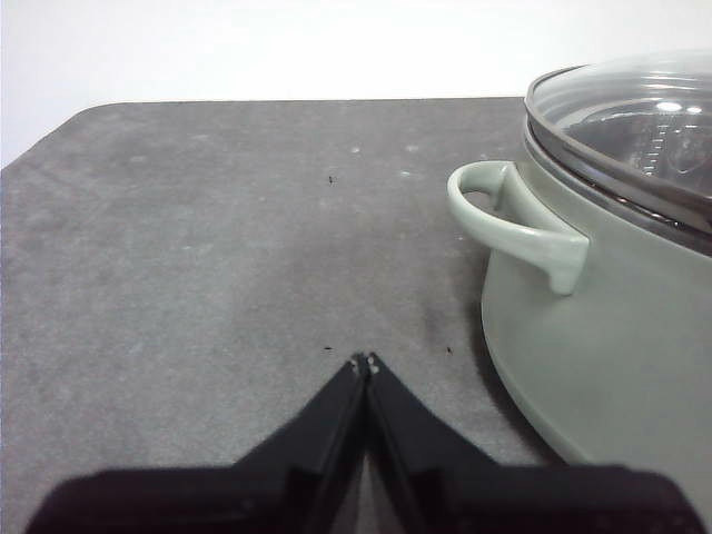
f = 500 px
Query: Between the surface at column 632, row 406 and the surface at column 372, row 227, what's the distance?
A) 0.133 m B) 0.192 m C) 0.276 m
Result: C) 0.276 m
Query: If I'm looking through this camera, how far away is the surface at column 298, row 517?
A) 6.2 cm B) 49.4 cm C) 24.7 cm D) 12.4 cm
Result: A) 6.2 cm
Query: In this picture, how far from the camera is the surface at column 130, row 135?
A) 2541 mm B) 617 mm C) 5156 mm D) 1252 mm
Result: B) 617 mm
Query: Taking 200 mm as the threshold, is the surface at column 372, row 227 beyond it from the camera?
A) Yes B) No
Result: A) Yes
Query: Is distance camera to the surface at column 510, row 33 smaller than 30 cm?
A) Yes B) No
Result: B) No
